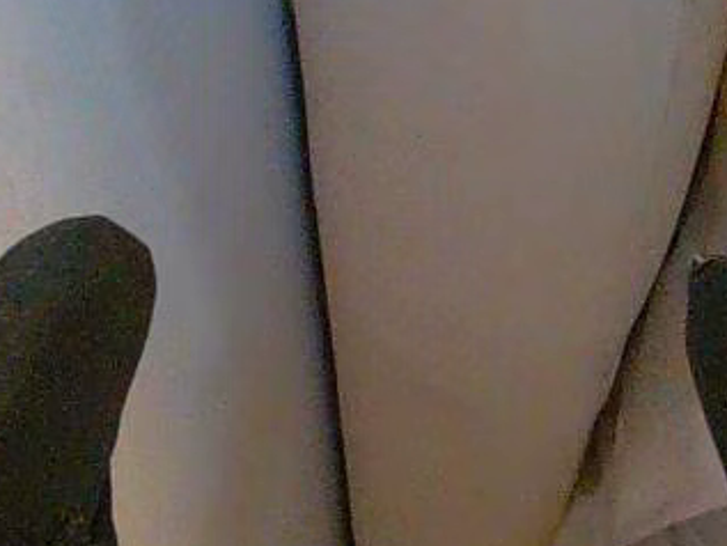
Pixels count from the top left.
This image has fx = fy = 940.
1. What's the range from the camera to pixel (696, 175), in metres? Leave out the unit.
0.365
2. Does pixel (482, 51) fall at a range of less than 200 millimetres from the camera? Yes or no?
no
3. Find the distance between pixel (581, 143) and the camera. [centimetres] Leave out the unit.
32.7
